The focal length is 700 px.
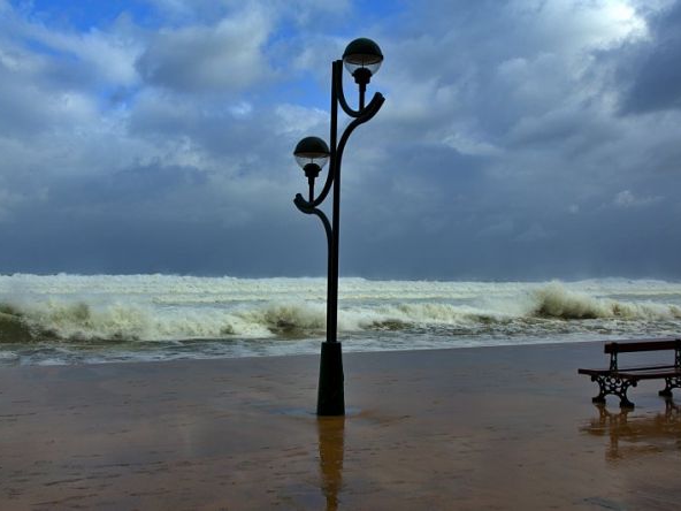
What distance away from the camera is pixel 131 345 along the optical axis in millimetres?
17504

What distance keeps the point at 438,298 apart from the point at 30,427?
41263 mm

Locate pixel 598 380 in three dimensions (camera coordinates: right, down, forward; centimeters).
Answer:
(331, 160, 890)

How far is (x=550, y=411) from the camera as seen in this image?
8.23m

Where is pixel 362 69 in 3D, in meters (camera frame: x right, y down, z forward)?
(0.25, -2.03, 7.60)

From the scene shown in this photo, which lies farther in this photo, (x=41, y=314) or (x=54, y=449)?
(x=41, y=314)

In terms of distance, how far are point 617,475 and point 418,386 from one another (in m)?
5.16

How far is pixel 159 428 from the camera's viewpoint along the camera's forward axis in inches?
285

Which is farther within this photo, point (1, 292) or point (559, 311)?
point (559, 311)

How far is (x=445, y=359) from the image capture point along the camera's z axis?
1399 centimetres

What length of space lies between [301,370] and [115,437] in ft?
18.7

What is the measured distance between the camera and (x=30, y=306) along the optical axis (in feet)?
71.2

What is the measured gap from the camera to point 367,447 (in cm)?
636

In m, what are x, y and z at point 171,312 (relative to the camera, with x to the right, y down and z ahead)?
(-5.95, 2.01, 24.55)

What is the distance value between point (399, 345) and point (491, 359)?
4305mm

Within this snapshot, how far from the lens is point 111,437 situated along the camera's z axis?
22.3 ft

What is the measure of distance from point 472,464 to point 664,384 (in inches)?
240

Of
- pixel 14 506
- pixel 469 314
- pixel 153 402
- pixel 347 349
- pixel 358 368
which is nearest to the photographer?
pixel 14 506

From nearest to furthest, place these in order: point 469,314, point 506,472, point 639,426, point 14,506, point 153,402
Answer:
1. point 14,506
2. point 506,472
3. point 639,426
4. point 153,402
5. point 469,314

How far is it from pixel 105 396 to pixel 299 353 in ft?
21.1

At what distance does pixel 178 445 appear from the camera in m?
6.42

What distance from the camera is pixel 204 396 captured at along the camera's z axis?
30.9ft
